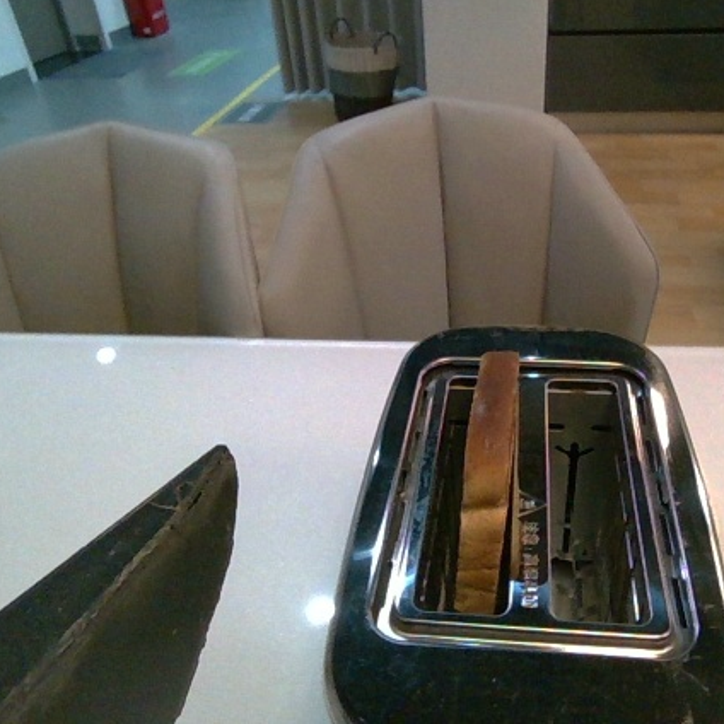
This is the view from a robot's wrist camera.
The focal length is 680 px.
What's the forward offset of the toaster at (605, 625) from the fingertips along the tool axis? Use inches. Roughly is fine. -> 3 inches
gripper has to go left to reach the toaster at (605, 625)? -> No
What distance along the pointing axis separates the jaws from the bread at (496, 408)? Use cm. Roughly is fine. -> 16 centimeters
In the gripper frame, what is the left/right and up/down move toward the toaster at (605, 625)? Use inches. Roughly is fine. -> Right: 2 inches and down: 6 inches
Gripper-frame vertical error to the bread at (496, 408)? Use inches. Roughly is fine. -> Down: 4 inches
